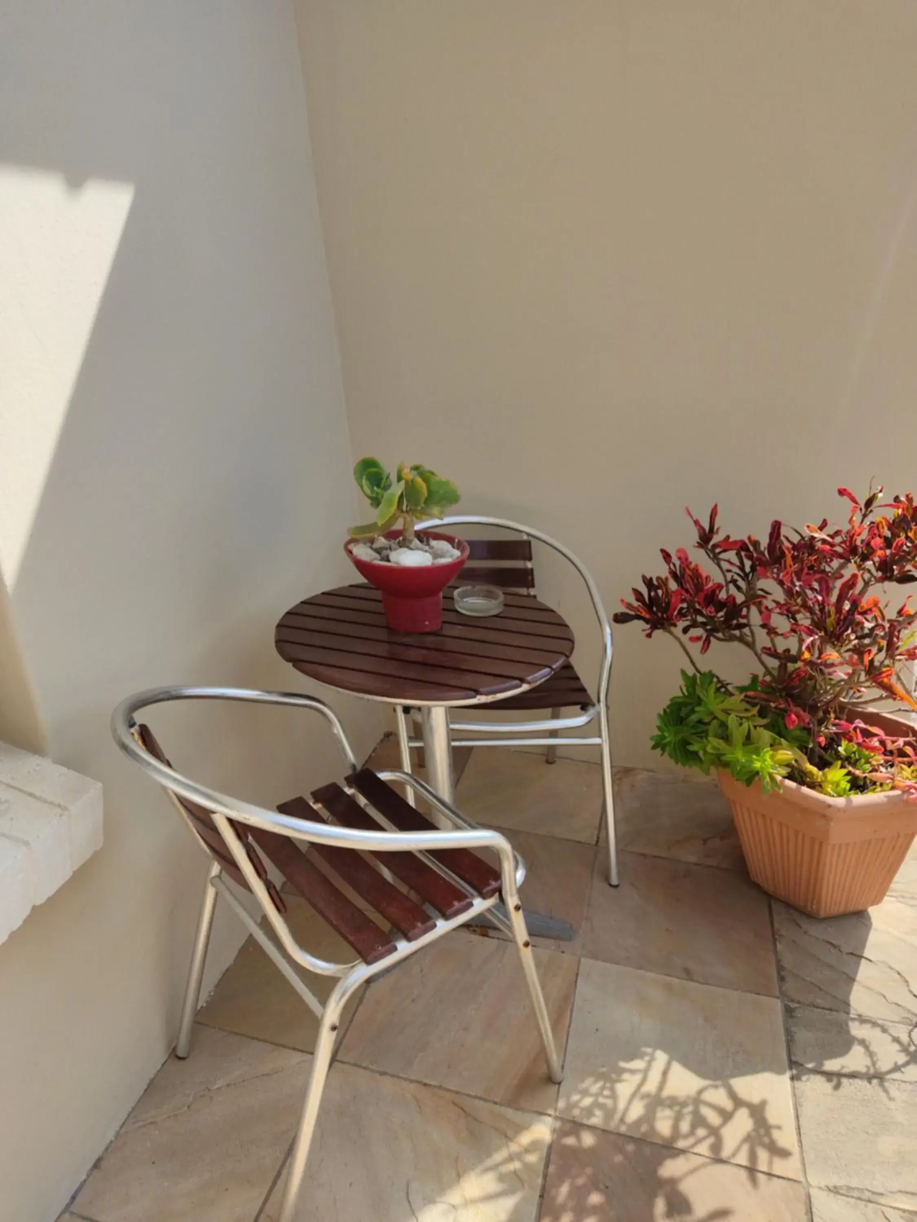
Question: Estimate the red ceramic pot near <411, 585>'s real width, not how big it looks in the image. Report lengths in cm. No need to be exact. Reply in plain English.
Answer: The true width of the red ceramic pot near <411, 585> is 17 centimetres.

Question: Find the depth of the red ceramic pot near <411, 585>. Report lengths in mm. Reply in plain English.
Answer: The red ceramic pot near <411, 585> appears at a camera distance of 1635 millimetres.

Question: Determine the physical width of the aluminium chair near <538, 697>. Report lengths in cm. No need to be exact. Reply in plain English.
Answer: The width of the aluminium chair near <538, 697> is 47 centimetres.

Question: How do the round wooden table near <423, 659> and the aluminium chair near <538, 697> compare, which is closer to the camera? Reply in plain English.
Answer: Between the round wooden table near <423, 659> and the aluminium chair near <538, 697>, the one that comes first in depth is the round wooden table.

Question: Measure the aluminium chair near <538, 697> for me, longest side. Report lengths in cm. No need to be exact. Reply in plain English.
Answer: The estimated length of the aluminium chair near <538, 697> is 82 centimetres.

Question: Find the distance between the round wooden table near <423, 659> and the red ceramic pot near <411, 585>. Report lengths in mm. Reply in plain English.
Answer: Taking depth into account, the round wooden table near <423, 659> and the red ceramic pot near <411, 585> are 127 millimetres apart.

